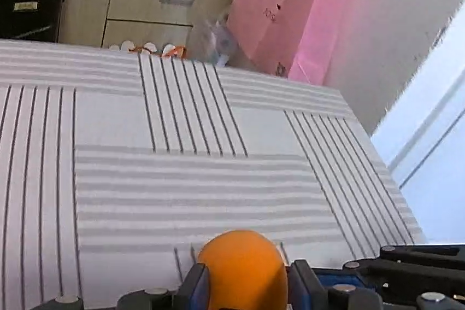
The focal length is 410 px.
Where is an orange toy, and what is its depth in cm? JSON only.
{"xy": [248, 275], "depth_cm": 16.3}
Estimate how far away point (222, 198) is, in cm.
26.9
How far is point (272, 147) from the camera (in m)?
0.324
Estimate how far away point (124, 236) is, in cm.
22.1
